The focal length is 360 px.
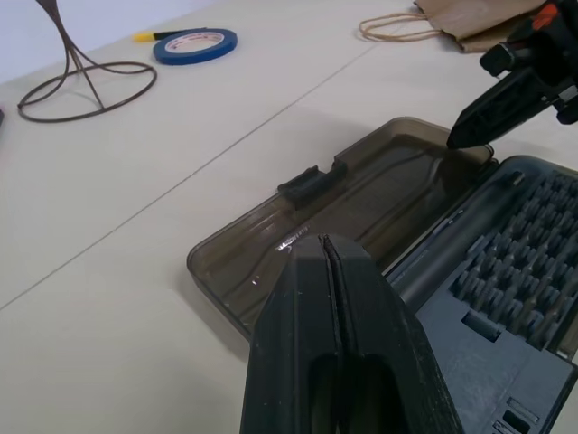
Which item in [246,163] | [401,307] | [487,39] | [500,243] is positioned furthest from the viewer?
[487,39]

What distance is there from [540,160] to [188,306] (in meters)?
0.23

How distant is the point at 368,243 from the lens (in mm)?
212

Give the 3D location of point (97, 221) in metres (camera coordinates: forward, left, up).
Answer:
(0.251, 0.135, -0.003)

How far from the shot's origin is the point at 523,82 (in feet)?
0.63

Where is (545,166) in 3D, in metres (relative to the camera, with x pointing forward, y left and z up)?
(0.222, -0.161, 0.032)

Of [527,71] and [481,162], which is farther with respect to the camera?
[481,162]

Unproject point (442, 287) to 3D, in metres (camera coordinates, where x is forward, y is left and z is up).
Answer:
(0.173, -0.075, -0.033)

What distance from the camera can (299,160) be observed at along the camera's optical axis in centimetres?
27.7

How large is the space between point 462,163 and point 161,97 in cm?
31.4

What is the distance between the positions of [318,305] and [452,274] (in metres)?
0.14

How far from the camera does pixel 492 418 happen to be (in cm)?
12.7

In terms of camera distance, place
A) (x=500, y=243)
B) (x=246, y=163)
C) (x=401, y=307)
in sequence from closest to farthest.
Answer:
1. (x=401, y=307)
2. (x=500, y=243)
3. (x=246, y=163)

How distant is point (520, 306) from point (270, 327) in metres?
0.14

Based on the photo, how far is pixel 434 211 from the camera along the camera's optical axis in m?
0.22

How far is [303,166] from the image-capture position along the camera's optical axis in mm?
270

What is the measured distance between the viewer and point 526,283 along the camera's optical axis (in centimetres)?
16.5

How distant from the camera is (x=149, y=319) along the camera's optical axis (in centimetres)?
18.7

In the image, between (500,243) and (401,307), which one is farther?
(500,243)

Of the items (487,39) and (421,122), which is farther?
(487,39)

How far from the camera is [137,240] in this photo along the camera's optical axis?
0.761ft

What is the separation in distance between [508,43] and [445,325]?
0.504ft
